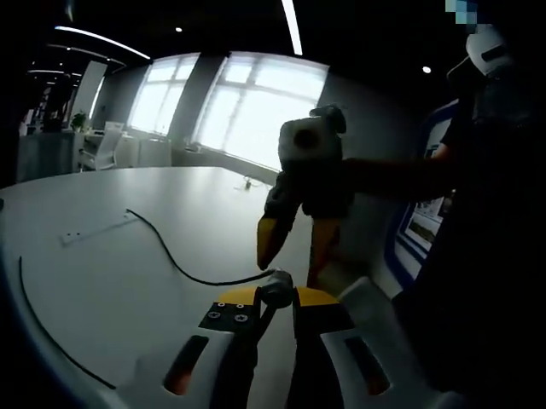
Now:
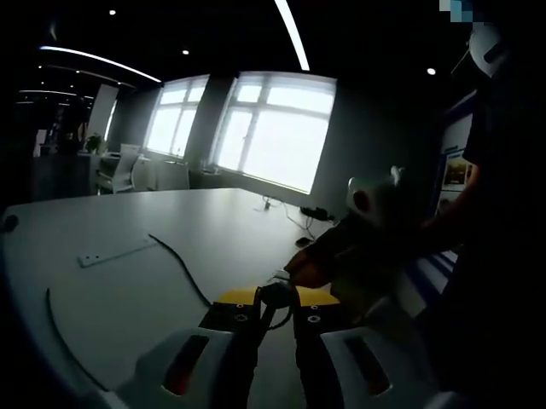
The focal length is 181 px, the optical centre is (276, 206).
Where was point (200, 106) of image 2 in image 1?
[187, 84]
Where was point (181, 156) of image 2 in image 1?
[164, 134]
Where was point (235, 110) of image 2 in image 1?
[223, 89]
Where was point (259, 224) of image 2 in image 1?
[240, 203]
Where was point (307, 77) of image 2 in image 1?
[299, 61]
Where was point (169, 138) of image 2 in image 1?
[154, 116]
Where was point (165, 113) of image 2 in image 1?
[152, 91]
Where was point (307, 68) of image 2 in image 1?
[300, 53]
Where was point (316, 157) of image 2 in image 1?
hidden
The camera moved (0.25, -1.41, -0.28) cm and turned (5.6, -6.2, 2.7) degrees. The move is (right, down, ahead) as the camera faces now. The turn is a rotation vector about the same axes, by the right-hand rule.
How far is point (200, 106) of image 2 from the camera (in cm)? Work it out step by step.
In image 1: (187, 84)
Lens distortion: too large to triangulate
Depth by eye ≈ 301.0 cm
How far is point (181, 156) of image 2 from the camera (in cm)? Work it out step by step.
In image 1: (164, 134)
Lens distortion: too large to triangulate
Depth by eye ≈ 324.6 cm
